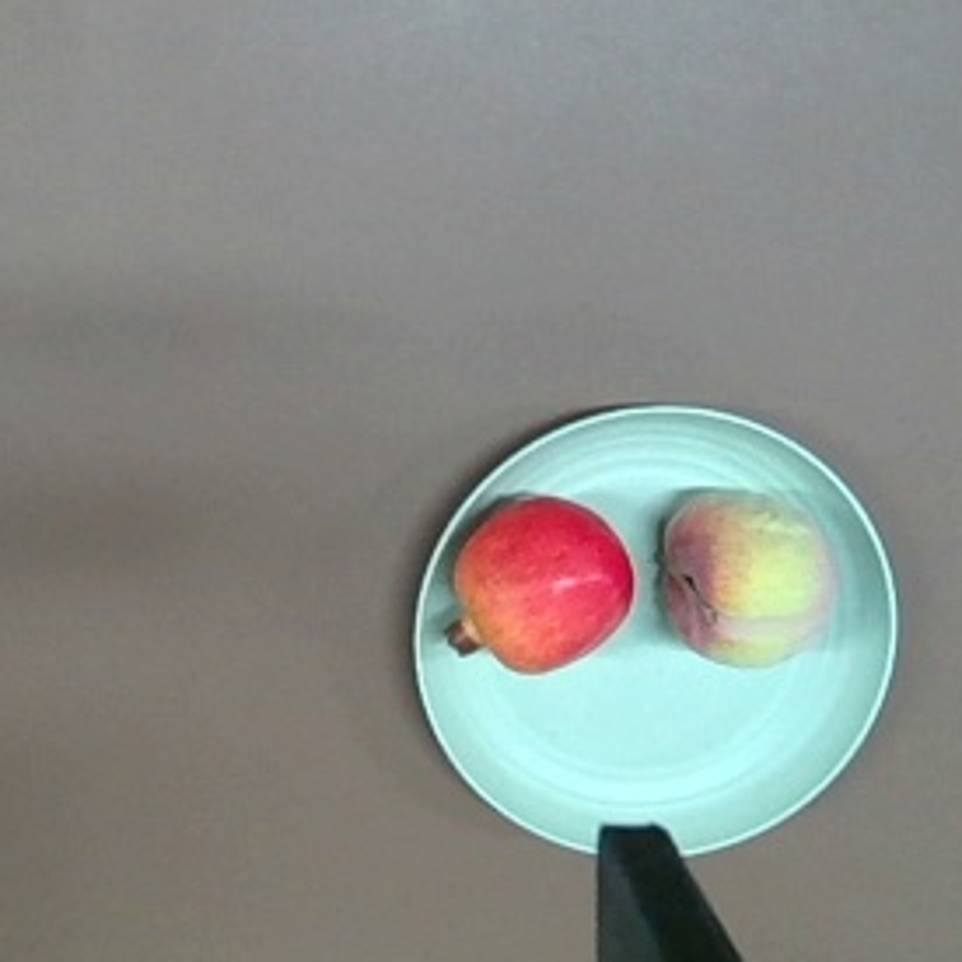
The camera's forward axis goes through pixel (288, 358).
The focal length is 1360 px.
Prompt: If the camera's axes are x right, y down, z forward, what are the coordinates of the yellow-pink peach relative to the camera, in inches?
Response: (7.6, 3.6, 22.3)

Prompt: position of the red apple wrt camera, x right, y down, z forward, units inches?
Response: (4.1, 3.6, 22.0)

